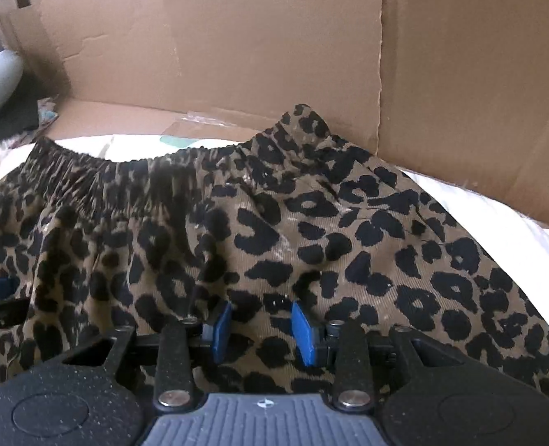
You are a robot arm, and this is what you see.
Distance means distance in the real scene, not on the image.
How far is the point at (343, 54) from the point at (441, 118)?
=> approximately 8.7cm
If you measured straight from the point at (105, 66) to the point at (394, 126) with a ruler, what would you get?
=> approximately 37.8cm
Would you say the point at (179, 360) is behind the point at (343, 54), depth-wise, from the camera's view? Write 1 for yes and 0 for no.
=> 0
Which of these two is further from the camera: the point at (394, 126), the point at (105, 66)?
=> the point at (105, 66)
